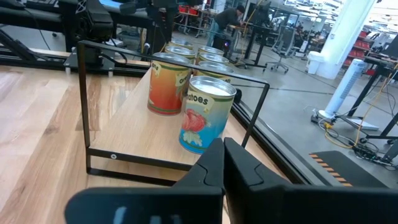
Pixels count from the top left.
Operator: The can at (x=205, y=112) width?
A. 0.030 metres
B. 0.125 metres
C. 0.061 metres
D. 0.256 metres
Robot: C. 0.061 metres
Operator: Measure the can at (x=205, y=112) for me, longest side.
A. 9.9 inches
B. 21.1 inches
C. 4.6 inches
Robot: C. 4.6 inches
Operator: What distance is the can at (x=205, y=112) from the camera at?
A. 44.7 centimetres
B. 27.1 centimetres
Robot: B. 27.1 centimetres
